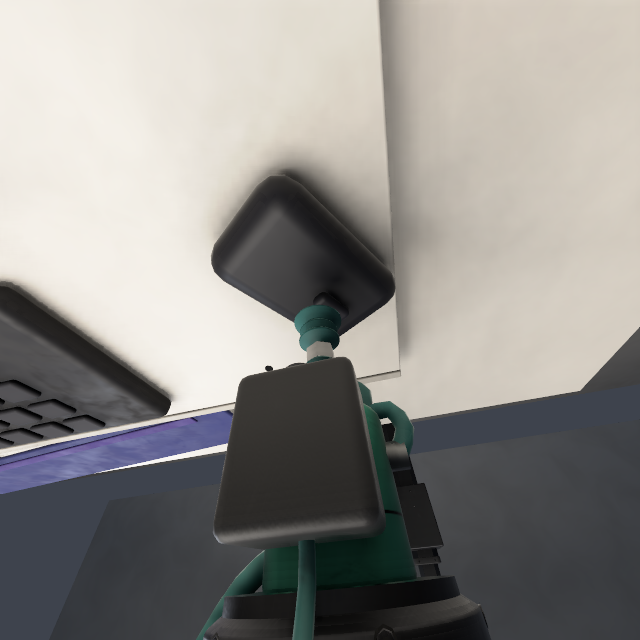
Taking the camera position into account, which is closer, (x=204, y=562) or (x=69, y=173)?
(x=69, y=173)

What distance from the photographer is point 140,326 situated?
21.4cm

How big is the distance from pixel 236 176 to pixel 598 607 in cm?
357.7

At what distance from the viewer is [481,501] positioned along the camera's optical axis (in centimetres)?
249.6

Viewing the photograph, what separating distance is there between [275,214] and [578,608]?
3.505m

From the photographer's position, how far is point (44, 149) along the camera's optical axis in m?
0.127

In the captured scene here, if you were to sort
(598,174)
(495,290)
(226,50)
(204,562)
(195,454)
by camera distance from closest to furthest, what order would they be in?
(226,50) < (598,174) < (495,290) < (195,454) < (204,562)

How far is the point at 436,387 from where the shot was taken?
0.374 meters

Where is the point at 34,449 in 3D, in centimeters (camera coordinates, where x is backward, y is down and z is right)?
(-42.2, 21.4, -47.1)

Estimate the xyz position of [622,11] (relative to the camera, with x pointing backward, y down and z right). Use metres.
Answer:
(-0.125, -0.151, 0.148)

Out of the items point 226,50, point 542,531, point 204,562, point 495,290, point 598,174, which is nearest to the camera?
point 226,50

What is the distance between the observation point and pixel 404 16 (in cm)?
12.2

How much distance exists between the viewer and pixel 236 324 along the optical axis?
22.0 cm

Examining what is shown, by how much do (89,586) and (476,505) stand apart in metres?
4.237

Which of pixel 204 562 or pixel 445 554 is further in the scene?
pixel 204 562

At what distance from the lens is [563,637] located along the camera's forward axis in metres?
1.876

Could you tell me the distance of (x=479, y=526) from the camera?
2381 millimetres

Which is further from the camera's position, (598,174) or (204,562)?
(204,562)

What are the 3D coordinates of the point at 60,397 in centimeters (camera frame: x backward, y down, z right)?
(-24.1, 7.3, -24.4)

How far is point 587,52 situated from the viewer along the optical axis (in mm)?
135

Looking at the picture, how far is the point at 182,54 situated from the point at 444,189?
163mm

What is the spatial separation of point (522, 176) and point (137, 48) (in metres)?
0.226

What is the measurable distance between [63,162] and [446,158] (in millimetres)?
217
